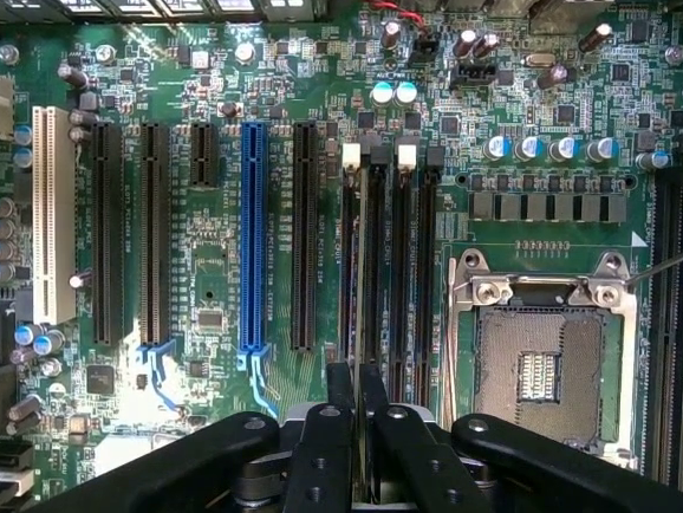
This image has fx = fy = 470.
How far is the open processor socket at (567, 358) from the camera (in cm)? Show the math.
Physical size: about 7.5 cm
Edges: (448, 357), (635, 359)
Size in the image = sqrt((635 - 448)^2 + (359 - 357)^2) = 187 px
Distance from the camera = focal length * physical size / size in the image = 470 * 7.5 / 187 = 18.9 cm
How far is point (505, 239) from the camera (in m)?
0.186
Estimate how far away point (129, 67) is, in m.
0.192
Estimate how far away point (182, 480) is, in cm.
8.3
